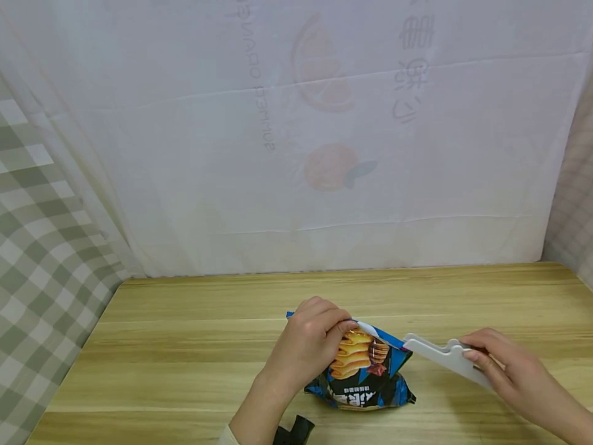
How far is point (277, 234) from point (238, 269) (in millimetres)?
151

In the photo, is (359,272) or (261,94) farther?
(359,272)

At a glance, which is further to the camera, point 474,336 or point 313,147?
point 313,147

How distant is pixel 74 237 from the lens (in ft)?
1.807

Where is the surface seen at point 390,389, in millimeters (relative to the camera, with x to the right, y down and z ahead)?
(136, 268, 420)

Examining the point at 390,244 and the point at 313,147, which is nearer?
the point at 313,147

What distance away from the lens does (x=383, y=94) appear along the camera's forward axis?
42.7cm

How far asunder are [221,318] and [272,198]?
0.979 ft

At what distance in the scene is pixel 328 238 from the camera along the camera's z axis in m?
0.615

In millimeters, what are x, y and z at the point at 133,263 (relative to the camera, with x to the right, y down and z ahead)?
(-377, 105, 654)

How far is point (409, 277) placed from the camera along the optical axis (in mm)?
636

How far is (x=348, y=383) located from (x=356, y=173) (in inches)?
14.20

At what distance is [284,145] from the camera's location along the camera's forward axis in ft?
1.544

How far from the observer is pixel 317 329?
0.343 metres

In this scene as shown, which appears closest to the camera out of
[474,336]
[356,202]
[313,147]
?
[474,336]

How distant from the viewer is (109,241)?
59.7cm

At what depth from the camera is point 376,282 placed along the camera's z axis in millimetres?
631

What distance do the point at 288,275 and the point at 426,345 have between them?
34.4cm

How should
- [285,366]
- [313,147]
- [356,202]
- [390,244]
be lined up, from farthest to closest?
[390,244] > [356,202] > [313,147] > [285,366]

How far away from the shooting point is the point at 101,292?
633 mm

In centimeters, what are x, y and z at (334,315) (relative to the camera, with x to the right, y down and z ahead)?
(4.8, 13.1, 36.5)

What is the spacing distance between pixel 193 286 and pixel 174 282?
0.052 metres

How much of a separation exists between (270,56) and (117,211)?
41.9 cm
